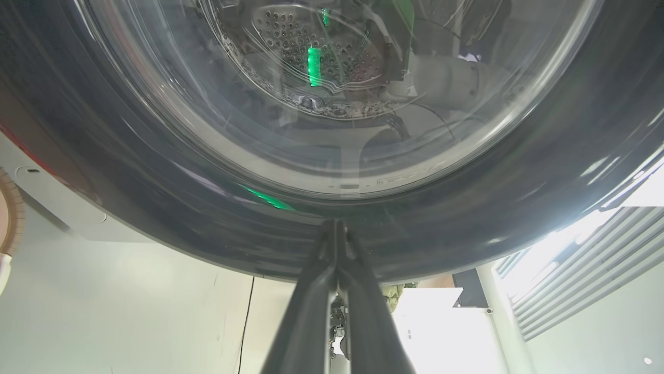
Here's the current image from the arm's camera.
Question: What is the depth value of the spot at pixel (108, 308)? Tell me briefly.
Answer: Close to 0.440 metres.

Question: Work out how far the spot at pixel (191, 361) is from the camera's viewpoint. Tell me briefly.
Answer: It's about 0.680 metres away.

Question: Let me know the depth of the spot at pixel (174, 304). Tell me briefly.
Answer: About 0.625 metres from the camera.

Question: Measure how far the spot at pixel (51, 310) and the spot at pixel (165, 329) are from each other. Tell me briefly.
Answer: Just about 0.294 metres.

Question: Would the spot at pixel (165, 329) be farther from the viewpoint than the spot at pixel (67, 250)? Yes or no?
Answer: Yes

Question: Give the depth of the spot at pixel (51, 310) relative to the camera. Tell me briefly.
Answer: It's 0.344 metres away.

